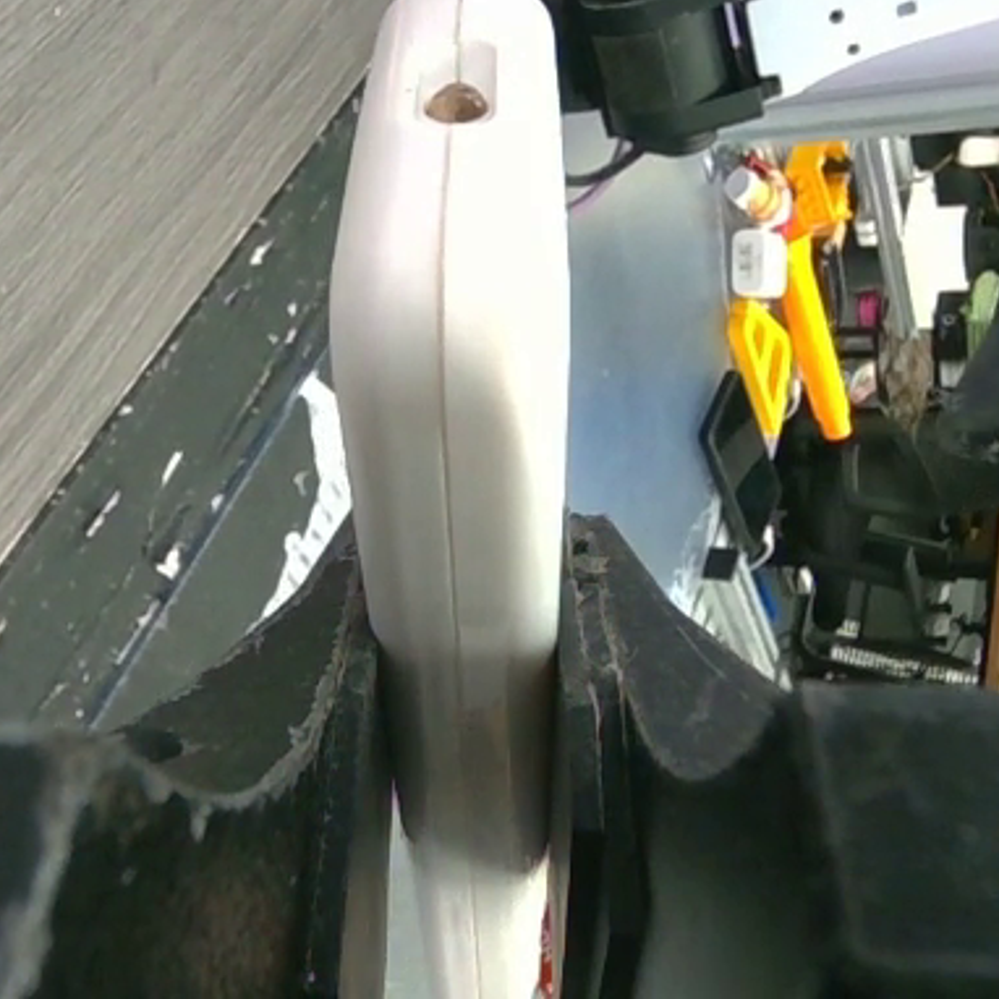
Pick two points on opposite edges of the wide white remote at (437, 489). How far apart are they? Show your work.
True size ≈ 1.6 cm
Edges: (351, 489), (563, 489)
Size in the image = 563 - 351 = 212 px
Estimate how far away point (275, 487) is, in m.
0.450
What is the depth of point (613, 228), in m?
0.736
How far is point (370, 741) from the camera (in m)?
0.071
